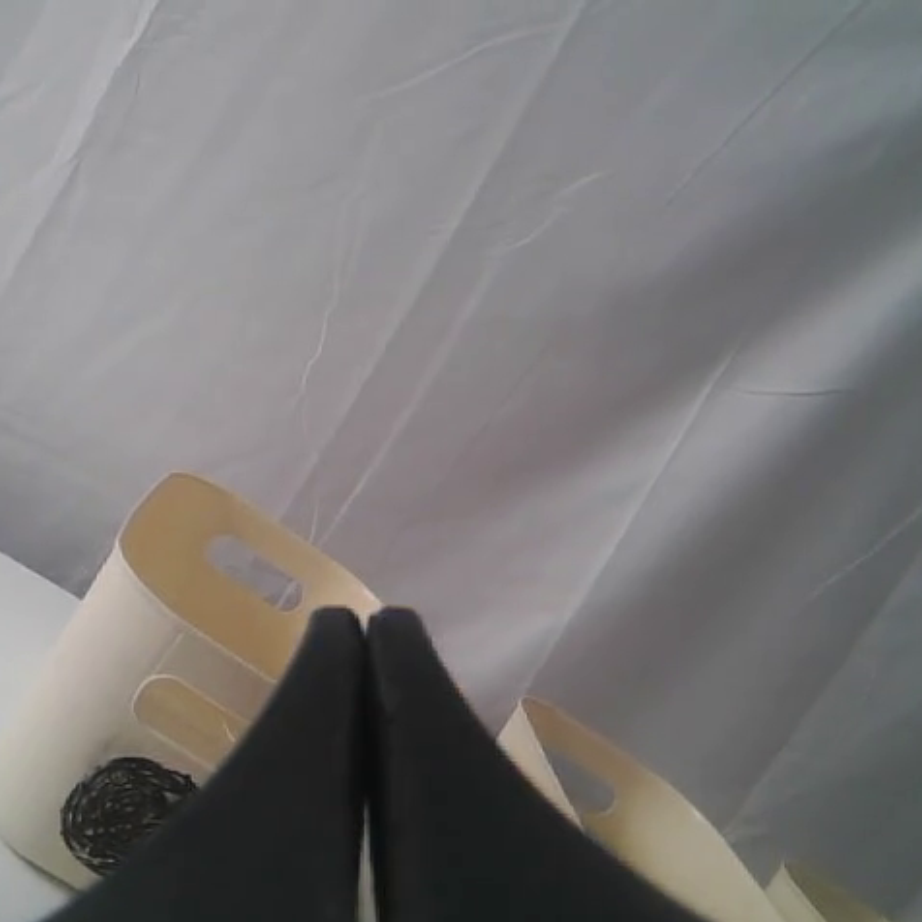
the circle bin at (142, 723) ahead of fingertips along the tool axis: 9.9in.
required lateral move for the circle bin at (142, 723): Left.
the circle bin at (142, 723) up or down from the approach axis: Down.
